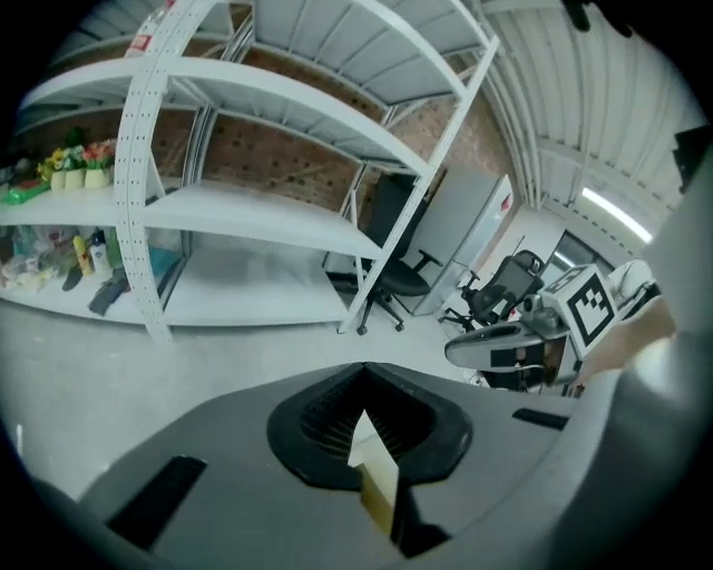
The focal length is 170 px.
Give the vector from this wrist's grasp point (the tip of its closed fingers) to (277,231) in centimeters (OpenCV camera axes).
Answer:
(-27.3, -22.4, 39.5)

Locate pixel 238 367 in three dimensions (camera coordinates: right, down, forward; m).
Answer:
(-0.543, 0.385, 0.618)

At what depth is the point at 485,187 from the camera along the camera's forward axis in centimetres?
106.9

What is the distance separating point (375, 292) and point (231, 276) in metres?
1.001

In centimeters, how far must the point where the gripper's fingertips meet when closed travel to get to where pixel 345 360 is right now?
91.1

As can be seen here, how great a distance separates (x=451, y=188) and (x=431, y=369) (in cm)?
155.6

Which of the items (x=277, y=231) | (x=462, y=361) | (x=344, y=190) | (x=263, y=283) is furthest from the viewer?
(x=344, y=190)

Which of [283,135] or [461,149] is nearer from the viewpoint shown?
[283,135]

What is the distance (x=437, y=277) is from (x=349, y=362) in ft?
3.410

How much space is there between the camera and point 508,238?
3.065 meters

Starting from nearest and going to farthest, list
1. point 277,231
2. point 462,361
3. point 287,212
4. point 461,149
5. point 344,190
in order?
point 462,361 → point 277,231 → point 287,212 → point 344,190 → point 461,149

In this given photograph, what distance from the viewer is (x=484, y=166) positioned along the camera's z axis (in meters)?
1.575

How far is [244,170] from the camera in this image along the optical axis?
77.1cm

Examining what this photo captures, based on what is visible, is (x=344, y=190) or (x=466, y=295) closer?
(x=344, y=190)

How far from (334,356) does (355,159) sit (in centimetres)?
124.3

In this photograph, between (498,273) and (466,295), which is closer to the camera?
(498,273)

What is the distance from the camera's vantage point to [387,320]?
1426 millimetres

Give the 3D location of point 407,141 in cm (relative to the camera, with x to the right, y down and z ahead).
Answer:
(38.4, -113.3, 108.4)

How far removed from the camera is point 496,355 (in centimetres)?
13.4

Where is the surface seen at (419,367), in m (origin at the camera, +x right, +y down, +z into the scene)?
(0.435, 0.614, 1.100)

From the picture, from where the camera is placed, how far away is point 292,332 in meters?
0.919

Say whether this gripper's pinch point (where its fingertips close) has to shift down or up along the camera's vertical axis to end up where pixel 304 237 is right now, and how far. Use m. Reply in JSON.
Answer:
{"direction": "up", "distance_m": 0.214}

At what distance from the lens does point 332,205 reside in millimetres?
1183

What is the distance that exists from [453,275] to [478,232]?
458 millimetres

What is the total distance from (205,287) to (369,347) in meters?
1.004

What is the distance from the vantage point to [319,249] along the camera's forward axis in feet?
4.310

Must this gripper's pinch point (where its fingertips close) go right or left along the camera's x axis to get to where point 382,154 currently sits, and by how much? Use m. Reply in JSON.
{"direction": "right", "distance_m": 0.105}
